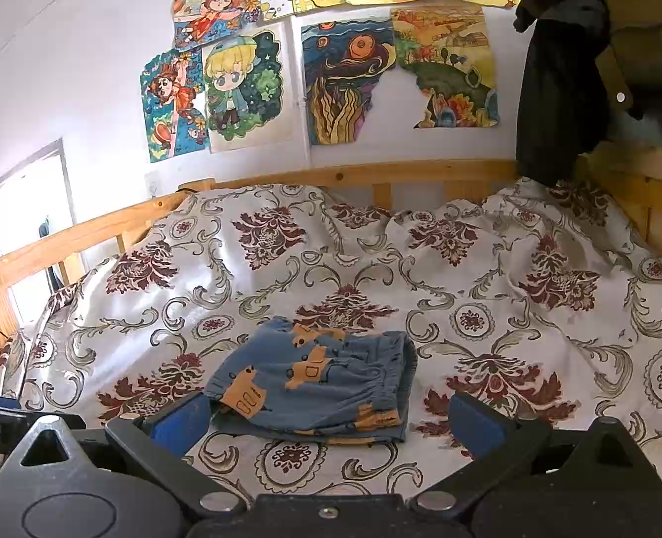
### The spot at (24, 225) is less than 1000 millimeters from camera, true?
no

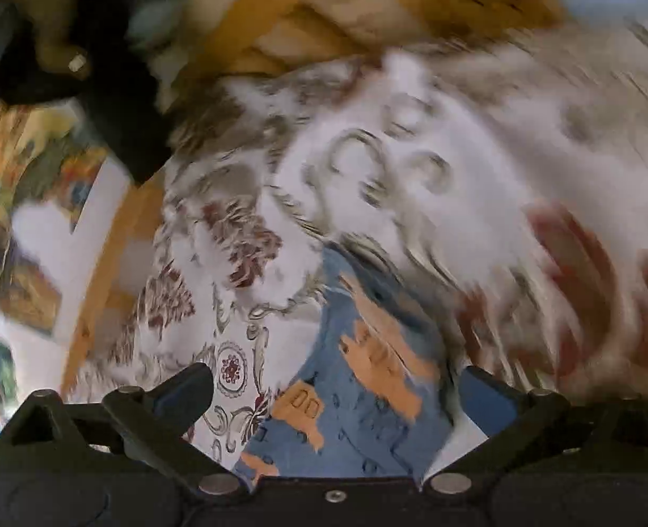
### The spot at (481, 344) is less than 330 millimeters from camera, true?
yes

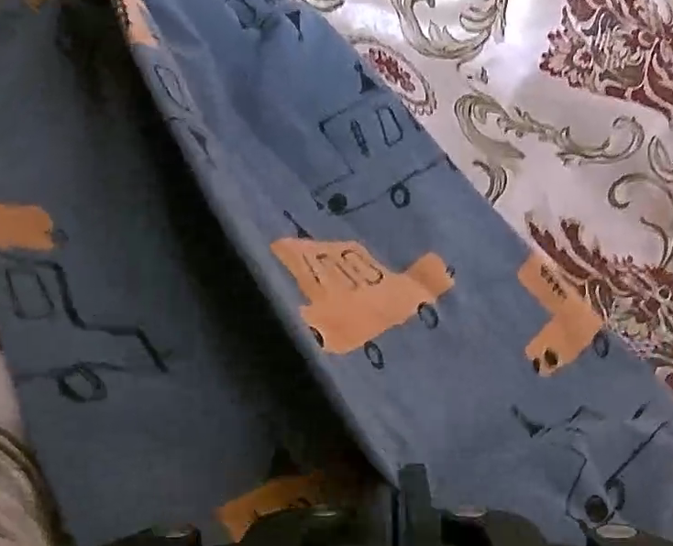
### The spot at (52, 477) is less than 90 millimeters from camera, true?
no

